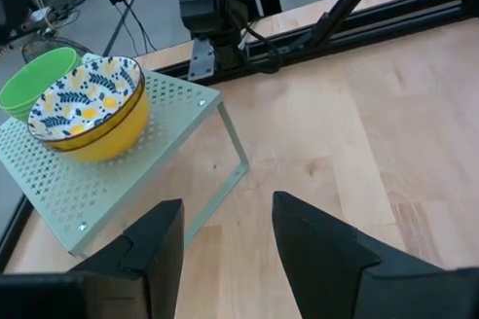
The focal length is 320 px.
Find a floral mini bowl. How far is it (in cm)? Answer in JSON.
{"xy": [89, 96], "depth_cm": 34.4}
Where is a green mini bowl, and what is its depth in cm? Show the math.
Position in the image: (32, 75)
Endpoints: (7, 112), (66, 47)
Size in the image = sqrt((66 - 7)^2 + (112 - 47)^2) = 88 px
True size: about 11.5 cm
Distance = focal length * true size / size in the image = 320 * 11.5 / 88 = 41.8 cm
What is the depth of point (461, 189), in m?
0.308
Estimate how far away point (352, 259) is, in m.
0.061
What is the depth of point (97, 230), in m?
0.282
